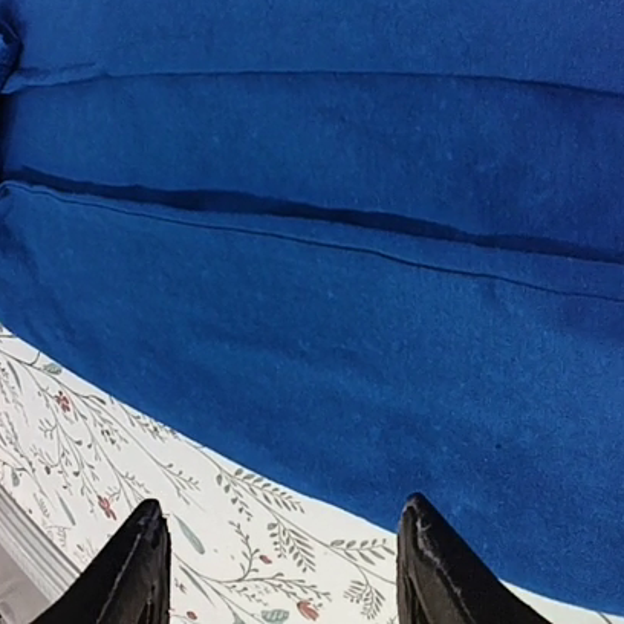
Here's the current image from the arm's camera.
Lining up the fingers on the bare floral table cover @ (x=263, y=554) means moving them 6 mm to the left and 124 mm down.
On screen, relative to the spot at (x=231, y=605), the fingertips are higher.
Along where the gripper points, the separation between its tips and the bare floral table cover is 70 mm.
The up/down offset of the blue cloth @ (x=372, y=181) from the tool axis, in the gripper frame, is 45 mm up.
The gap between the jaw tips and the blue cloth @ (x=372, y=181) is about 91 mm.
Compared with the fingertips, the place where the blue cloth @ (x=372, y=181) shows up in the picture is higher.
